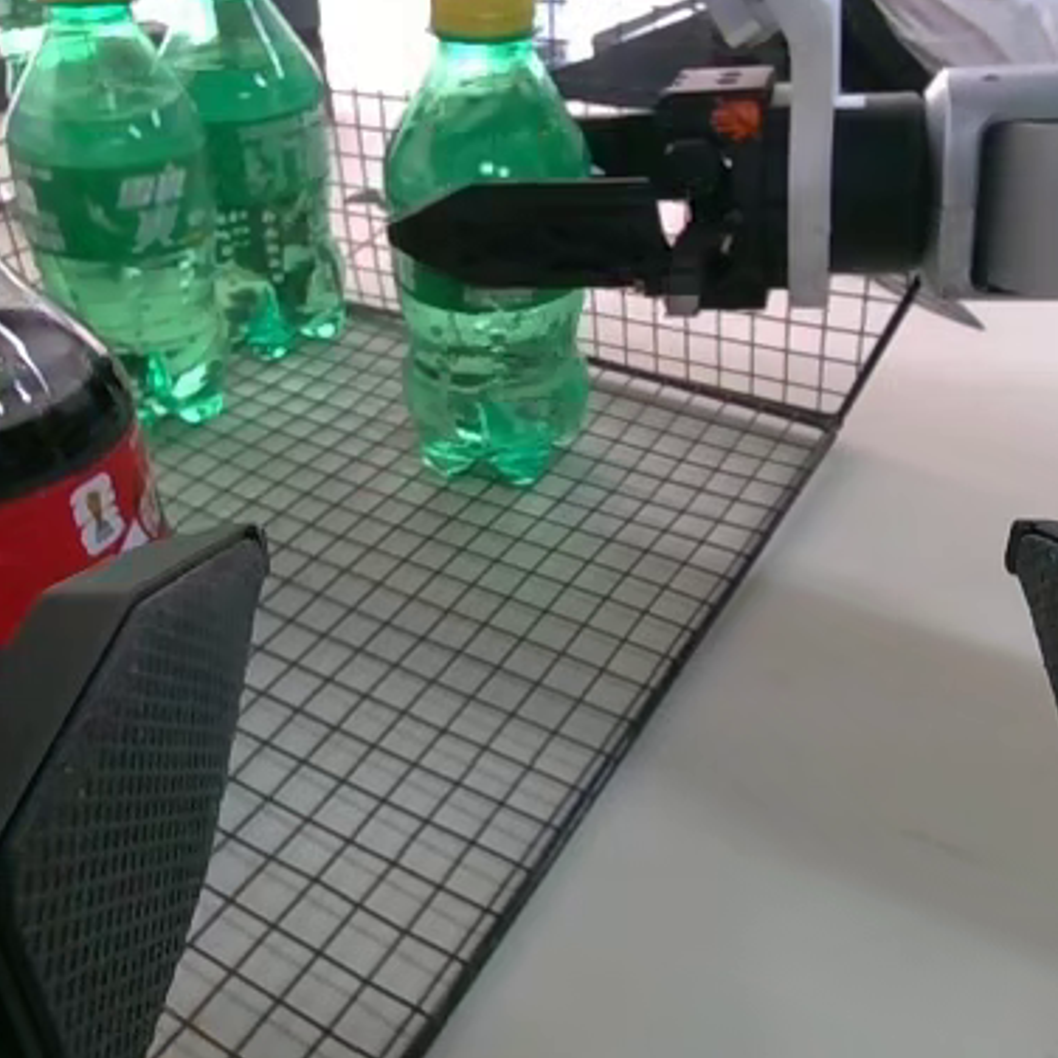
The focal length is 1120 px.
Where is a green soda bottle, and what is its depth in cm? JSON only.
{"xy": [102, 125], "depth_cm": 33.5}
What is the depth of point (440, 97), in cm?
30.0
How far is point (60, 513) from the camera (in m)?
0.209
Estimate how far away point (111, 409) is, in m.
0.220
